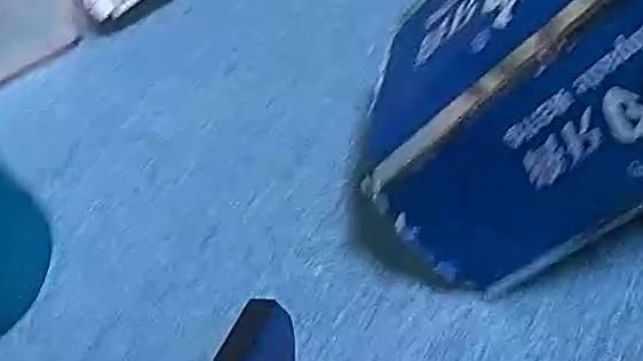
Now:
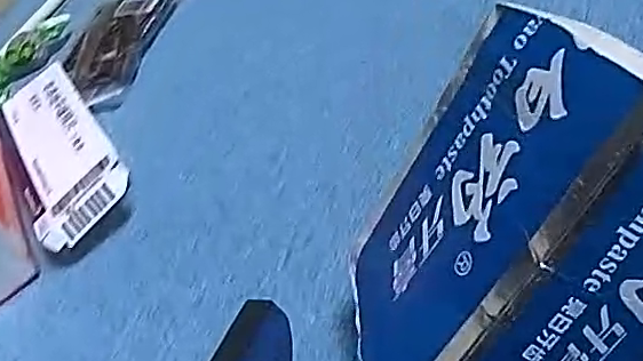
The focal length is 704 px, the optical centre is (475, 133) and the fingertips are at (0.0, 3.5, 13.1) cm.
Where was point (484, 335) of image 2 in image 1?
[475, 107]
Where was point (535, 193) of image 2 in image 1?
out of view
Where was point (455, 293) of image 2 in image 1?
[464, 67]
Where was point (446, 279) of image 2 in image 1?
[461, 54]
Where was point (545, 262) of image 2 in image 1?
[544, 53]
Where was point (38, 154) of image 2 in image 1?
out of view
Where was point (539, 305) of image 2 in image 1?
[529, 91]
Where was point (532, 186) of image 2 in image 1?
out of view
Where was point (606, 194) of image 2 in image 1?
[612, 5]
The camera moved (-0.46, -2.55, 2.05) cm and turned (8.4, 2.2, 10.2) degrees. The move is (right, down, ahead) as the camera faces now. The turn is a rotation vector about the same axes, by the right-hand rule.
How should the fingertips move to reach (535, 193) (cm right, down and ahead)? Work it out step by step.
Same point in image 1: out of view, so can't triangulate
Depth by eye ≈ 12.4 cm
Right of the camera = (x - centre x) * depth / focal length = (535 - 475) * 12.4 / 704 = 1.1 cm
Down from the camera = (y - centre y) * depth / focal length = (193 - 133) * 12.4 / 704 = 1.1 cm
From the fingertips = (right, down, depth) - fingertips = (1.1, 1.1, 12.4) - (0.0, 3.5, 13.1) = (1.1, -2.4, -0.7) cm
Between the fingers? no
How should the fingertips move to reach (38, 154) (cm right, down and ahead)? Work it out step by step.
Same point in image 1: out of view, so can't triangulate
Depth by eye ≈ 25.4 cm
Right of the camera ≈ -18.3 cm
Down from the camera ≈ 0.9 cm
From the fingertips = (right, down, depth) - fingertips = (-18.3, 0.9, 25.4) - (0.0, 3.5, 13.1) = (-18.3, -2.6, 12.3) cm
Between the fingers? no
